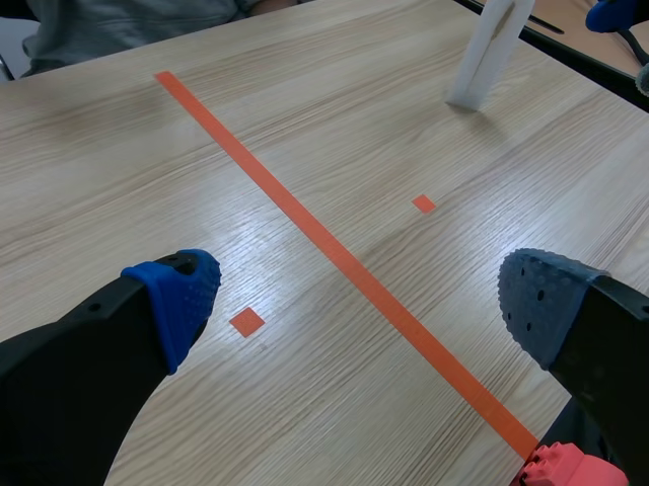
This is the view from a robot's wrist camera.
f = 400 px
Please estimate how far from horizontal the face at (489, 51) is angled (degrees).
89°.
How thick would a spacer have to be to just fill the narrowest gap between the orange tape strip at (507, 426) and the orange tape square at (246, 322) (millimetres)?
82 millimeters.
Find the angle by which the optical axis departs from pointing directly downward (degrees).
35°.
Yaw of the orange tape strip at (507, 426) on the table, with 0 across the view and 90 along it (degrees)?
49°.
